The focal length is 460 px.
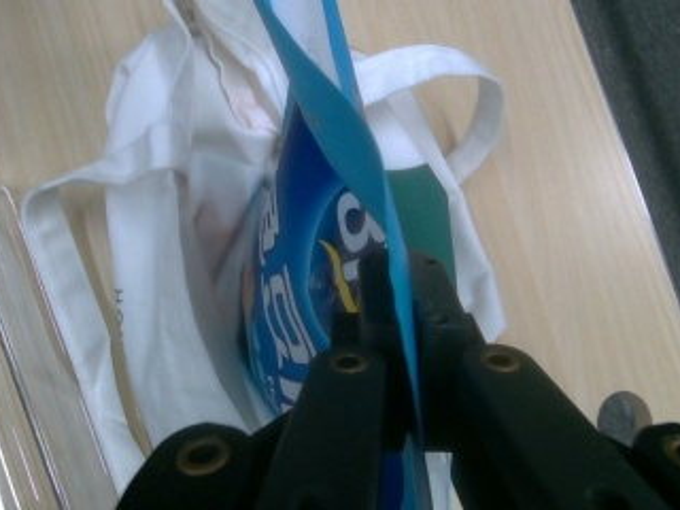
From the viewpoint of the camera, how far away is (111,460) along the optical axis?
0.273 metres

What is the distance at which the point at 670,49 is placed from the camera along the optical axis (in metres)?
1.062

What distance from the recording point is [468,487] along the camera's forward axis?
0.069 metres

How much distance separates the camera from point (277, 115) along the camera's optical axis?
28.1 centimetres

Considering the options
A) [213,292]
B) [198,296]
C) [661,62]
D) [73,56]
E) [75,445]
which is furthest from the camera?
[661,62]

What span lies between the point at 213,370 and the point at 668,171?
116.3 centimetres

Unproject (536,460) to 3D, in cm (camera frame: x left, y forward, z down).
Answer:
(-2.2, 5.1, 2.3)

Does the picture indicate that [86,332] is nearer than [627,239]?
Yes

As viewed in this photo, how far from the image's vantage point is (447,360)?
0.250ft

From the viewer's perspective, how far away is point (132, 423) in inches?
11.03

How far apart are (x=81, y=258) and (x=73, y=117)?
0.092 m

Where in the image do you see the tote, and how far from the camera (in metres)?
[168, 277], 0.226 metres

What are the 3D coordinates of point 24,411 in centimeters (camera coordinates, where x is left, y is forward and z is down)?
(18.5, 27.4, 9.2)

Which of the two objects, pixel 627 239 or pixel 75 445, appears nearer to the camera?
pixel 75 445

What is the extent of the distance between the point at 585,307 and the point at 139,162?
319 mm

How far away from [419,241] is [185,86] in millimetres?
151

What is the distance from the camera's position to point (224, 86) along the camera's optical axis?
0.282m

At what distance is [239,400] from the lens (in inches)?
8.84
